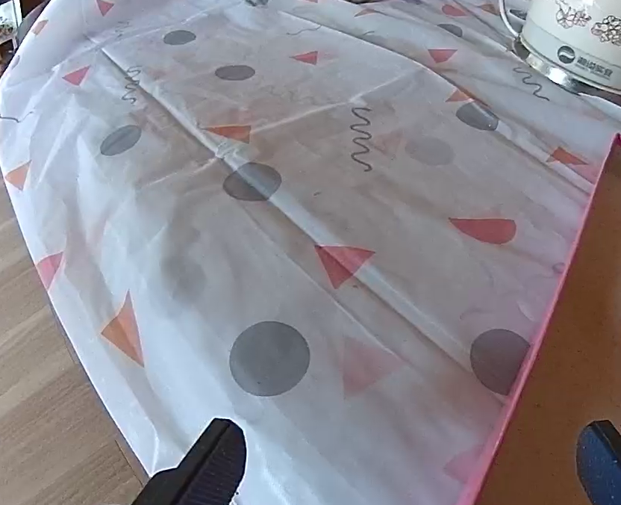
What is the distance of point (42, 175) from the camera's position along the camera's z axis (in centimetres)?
27.0

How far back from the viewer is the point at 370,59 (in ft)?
1.175

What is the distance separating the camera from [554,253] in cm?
21.9

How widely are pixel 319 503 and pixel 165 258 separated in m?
0.128

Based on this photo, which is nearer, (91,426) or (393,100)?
(393,100)

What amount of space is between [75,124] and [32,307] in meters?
0.726

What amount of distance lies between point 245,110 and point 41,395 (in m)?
0.723

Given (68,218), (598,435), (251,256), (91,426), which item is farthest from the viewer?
(91,426)

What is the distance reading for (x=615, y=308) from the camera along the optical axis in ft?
0.624

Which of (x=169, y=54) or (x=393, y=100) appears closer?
(x=393, y=100)

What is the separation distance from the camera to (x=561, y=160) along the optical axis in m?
0.282

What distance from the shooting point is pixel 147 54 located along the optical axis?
1.198 feet

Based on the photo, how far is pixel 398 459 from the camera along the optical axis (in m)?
0.147

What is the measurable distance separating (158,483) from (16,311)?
38.22 inches

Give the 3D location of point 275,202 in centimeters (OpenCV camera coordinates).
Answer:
(-1.8, -2.5, 23.2)

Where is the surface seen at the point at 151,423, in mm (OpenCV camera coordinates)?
(-71, 71, 181)

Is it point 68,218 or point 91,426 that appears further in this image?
point 91,426

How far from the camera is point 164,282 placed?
20.2 cm

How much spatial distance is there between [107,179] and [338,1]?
35.6cm

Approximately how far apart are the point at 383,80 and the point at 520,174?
0.132 metres

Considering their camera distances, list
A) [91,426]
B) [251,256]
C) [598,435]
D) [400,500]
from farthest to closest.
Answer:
[91,426], [251,256], [400,500], [598,435]

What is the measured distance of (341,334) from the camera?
0.181 meters

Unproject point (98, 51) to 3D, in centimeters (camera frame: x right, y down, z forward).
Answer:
(-21.0, -18.9, 37.4)
